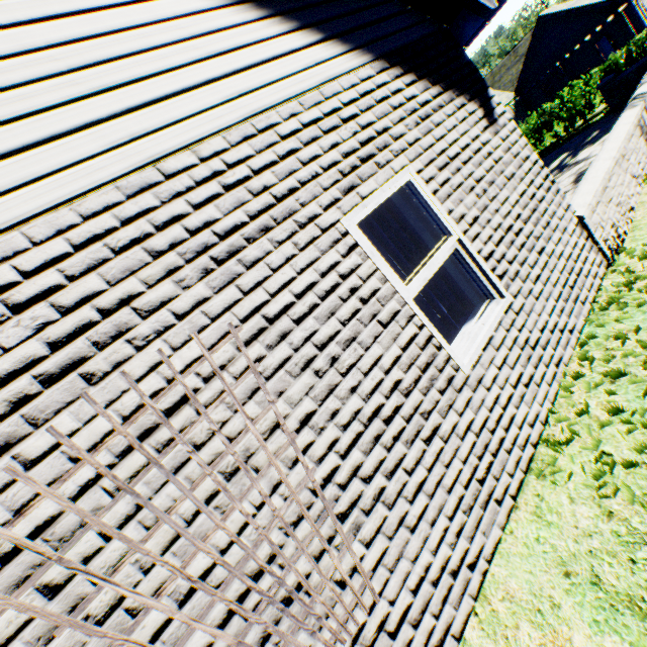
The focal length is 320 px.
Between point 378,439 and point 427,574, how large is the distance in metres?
0.91

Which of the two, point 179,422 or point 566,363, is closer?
point 179,422

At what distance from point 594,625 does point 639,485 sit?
2.90 ft

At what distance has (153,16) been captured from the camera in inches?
84.3

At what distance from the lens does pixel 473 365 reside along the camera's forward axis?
271 cm

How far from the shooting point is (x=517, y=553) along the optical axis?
2.30m

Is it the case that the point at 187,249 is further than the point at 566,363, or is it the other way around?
the point at 566,363

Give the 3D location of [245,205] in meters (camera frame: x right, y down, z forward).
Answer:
(-0.51, -0.77, 2.12)

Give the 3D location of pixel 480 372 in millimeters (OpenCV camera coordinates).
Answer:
(1326, 414, 2729)

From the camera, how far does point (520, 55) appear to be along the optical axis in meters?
36.8

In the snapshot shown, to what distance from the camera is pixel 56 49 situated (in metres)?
1.83

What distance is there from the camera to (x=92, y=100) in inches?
73.0

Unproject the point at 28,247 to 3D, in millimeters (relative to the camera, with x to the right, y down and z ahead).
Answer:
(-1434, -371, 1574)

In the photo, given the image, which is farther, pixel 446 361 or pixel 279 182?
pixel 446 361

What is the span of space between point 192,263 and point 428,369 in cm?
182

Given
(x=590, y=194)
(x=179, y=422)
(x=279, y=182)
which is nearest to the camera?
(x=179, y=422)

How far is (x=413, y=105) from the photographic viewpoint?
3.14m

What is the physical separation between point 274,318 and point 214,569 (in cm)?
135

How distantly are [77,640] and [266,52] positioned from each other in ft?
12.0

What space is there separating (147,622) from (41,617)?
0.41 m

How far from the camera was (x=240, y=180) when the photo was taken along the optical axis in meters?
2.15

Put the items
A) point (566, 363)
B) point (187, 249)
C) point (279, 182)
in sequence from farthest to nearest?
point (566, 363) > point (279, 182) > point (187, 249)

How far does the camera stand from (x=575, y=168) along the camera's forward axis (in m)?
8.40
